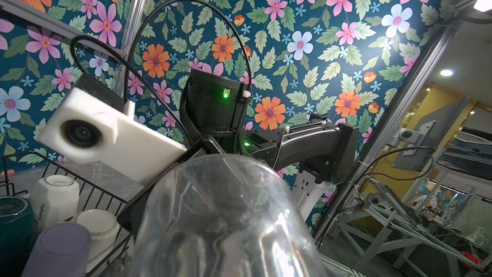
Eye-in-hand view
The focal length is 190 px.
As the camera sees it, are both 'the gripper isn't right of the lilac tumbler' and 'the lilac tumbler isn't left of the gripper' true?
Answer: no
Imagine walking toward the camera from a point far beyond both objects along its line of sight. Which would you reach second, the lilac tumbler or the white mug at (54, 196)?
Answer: the lilac tumbler
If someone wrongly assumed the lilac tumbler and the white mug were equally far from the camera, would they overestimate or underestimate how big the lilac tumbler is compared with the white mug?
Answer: overestimate
